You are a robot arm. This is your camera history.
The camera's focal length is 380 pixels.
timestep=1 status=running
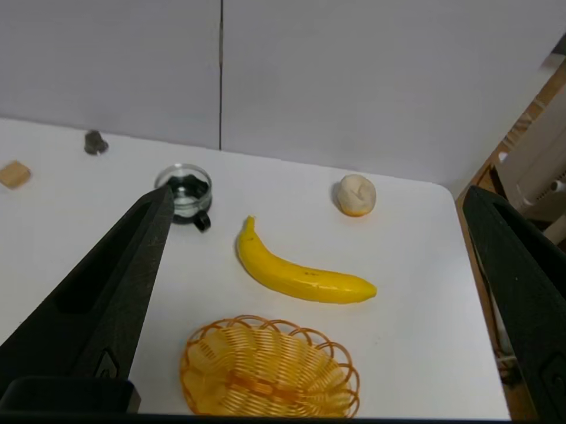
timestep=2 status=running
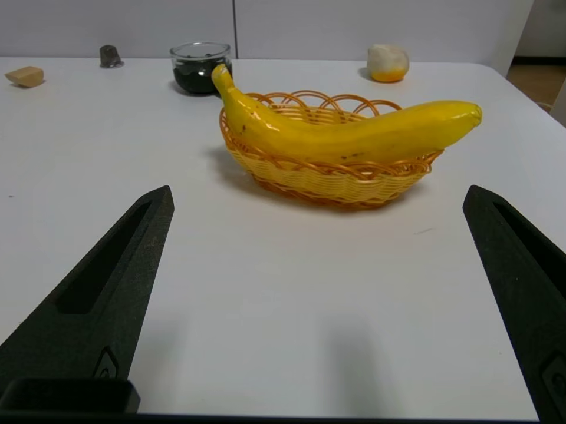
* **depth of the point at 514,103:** 480mm
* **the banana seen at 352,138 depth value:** 283mm
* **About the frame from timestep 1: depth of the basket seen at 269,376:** 393mm
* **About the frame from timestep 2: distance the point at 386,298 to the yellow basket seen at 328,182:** 91mm
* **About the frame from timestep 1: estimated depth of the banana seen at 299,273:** 466mm
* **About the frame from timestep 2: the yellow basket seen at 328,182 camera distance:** 281mm
